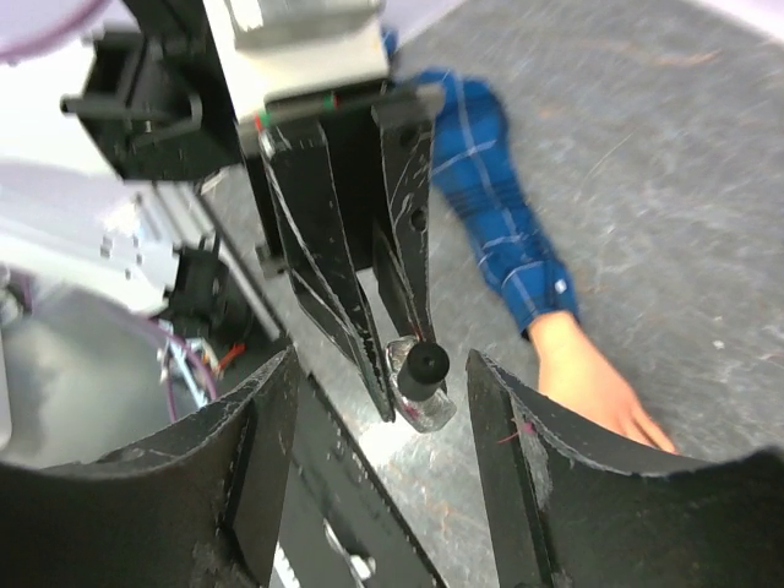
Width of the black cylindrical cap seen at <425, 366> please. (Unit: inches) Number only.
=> 0.6
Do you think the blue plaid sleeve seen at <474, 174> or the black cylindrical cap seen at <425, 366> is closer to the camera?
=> black cylindrical cap
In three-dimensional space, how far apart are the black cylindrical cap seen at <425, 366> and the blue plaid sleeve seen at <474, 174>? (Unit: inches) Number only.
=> 17.2
